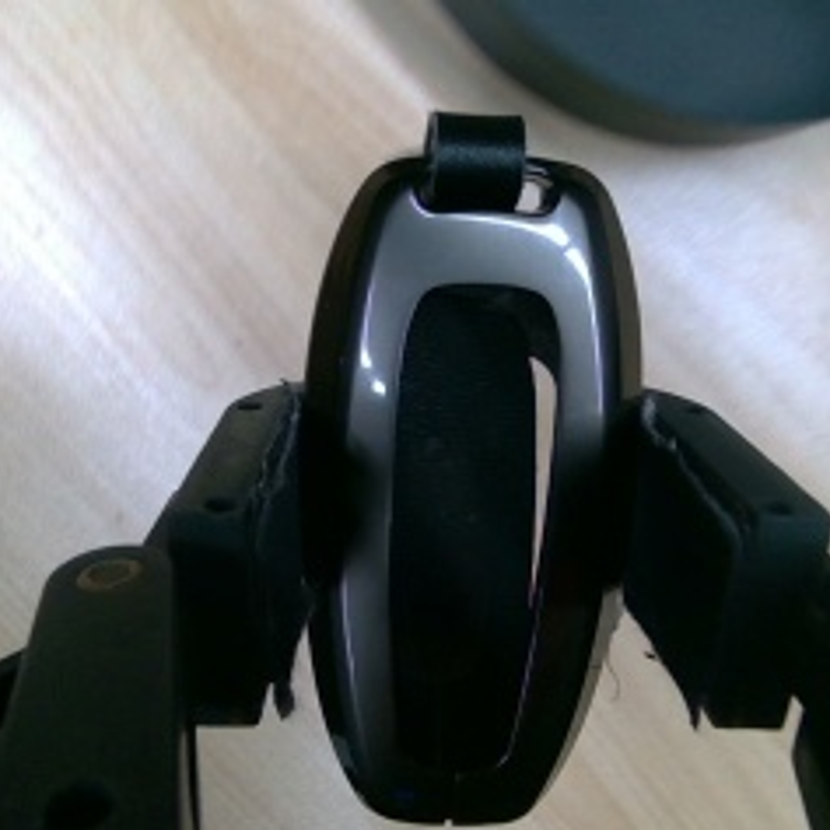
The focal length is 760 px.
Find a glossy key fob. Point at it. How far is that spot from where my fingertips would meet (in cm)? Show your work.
Where the fingertips would meet: pixel (458, 464), depth ≈ 11.2 cm
Glossy key fob: pixel (474, 358), depth ≈ 8.1 cm
Ahead = object depth − fingertip depth = 8.1 − 11.2 = -3.1 cm
Right of the fingertips ≈ -0.1 cm
Down from the fingertips ≈ -1.3 cm
Distance = √(ahead² + right² + down²) = √((-3.1)² + (-0.1)² + (-1.3)²) = 3.4 cm
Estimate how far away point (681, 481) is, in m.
0.076
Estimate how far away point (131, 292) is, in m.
0.178
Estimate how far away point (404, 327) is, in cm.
7.8
